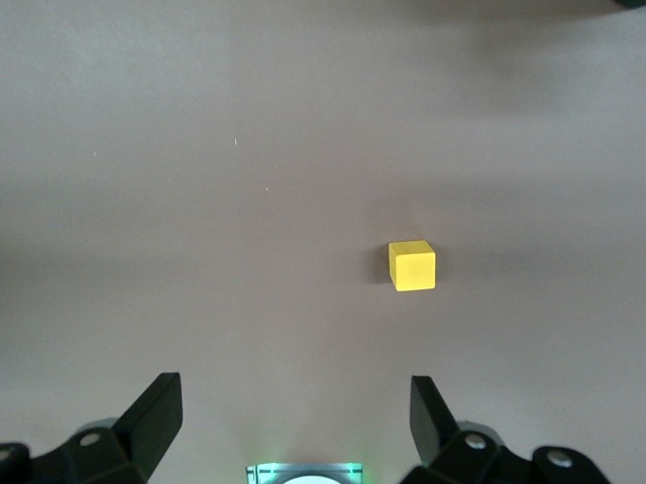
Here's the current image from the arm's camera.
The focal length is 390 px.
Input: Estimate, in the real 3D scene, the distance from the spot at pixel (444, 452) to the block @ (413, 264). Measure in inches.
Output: Around 15.1 inches
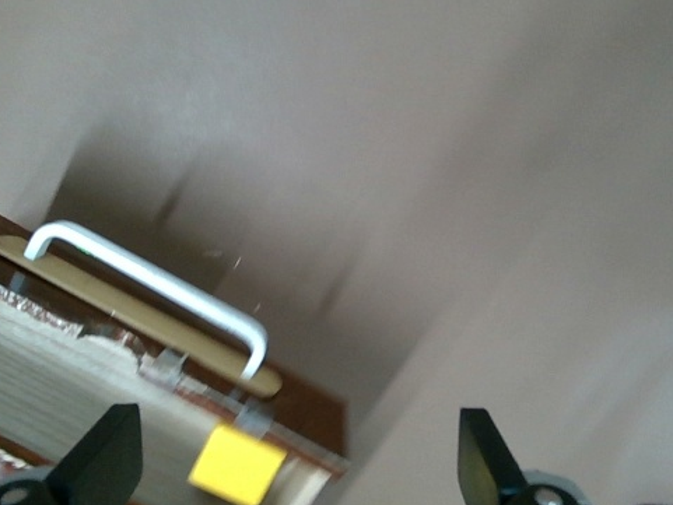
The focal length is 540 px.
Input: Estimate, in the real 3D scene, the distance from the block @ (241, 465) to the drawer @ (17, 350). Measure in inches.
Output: Around 7.4 inches
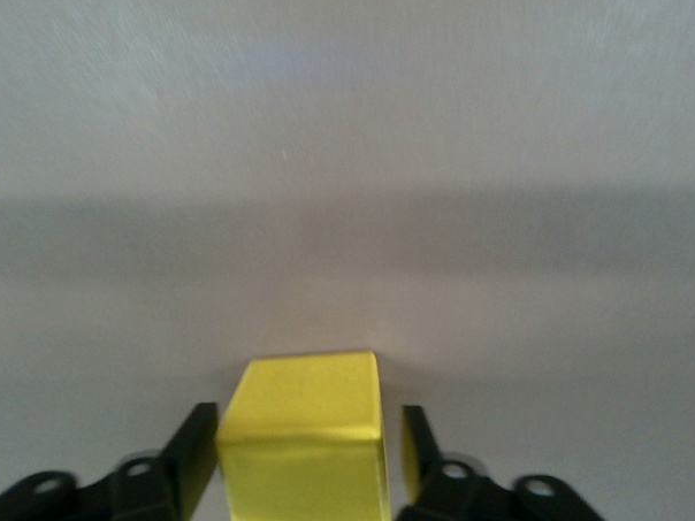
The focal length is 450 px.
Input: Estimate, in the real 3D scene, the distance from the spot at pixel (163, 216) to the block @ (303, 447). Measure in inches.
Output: Around 3.7 inches
